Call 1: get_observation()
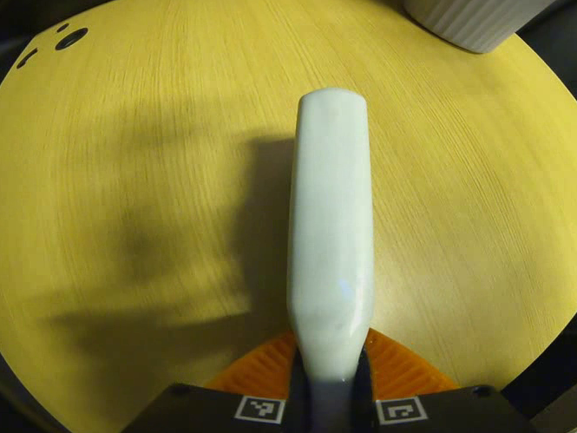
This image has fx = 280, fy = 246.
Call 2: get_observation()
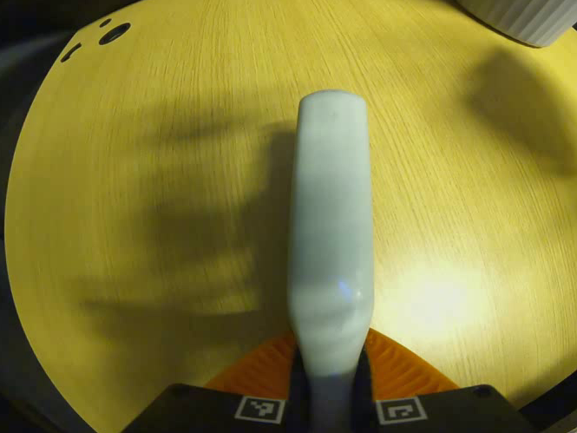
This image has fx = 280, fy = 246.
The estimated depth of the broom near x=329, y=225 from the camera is ten centimetres.
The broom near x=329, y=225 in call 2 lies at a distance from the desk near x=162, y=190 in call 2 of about fifteen centimetres.
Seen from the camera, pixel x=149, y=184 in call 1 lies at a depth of nineteen centimetres.
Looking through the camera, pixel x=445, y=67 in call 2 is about twenty-one centimetres away.
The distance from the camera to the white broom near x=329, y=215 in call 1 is eleven centimetres.
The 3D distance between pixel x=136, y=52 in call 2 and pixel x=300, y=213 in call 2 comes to thirty-one centimetres.
